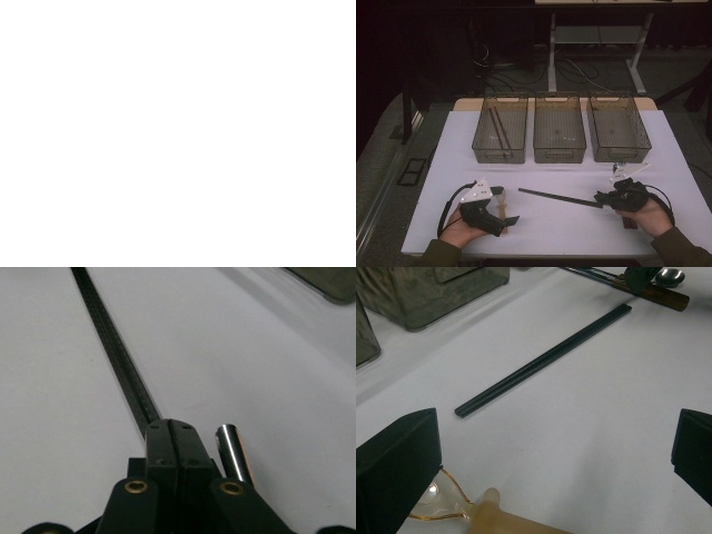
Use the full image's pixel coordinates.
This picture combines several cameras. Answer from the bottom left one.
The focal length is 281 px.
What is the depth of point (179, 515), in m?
0.076
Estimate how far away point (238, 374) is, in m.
0.152
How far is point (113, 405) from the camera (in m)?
0.156
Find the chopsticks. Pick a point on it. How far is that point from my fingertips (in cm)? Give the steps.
Where the fingertips would meet: pixel (162, 437), depth ≈ 11.2 cm
Chopsticks: pixel (116, 364), depth ≈ 16.5 cm
Forward = object depth - fingertip depth = 16.5 - 11.2 = 5.3 cm
Right of the fingertips ≈ -2.3 cm
Down from the fingertips ≈ -4.0 cm
Straight-line distance = √(forward² + right² + down²) = √(5.3² + (-2.3)² + (-4.0)²) = 7.0 cm
